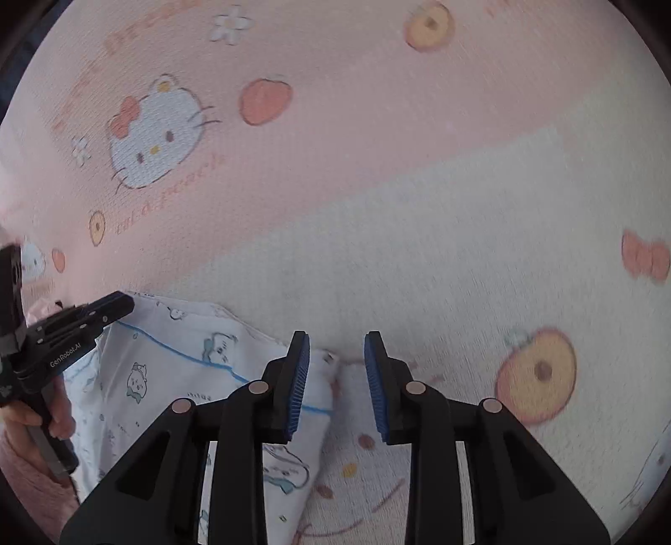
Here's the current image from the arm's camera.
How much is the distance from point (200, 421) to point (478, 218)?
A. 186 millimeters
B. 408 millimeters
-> A
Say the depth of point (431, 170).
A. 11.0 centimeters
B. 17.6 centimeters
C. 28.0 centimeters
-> B
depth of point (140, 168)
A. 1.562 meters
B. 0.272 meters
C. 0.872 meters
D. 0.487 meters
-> B
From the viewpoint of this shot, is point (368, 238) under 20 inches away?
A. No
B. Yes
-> B
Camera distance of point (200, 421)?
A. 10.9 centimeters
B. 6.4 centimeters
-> B
